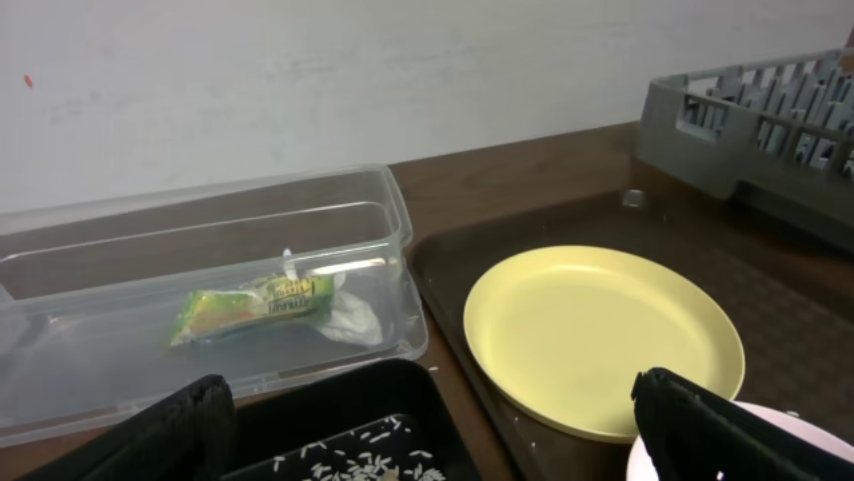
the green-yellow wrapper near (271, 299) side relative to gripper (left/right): left
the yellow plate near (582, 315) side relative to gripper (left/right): right
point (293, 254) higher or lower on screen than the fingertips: higher
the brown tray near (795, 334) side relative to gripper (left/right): right
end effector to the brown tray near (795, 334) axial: 17.9 cm
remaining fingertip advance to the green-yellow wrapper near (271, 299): 20.2 cm
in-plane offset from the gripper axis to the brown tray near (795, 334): right by 26.5 cm, down by 12.5 cm
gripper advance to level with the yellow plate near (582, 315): 20.7 cm
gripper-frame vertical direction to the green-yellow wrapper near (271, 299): down
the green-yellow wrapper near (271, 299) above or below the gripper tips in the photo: above
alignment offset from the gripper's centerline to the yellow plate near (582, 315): right by 11.9 cm, down by 12.9 cm
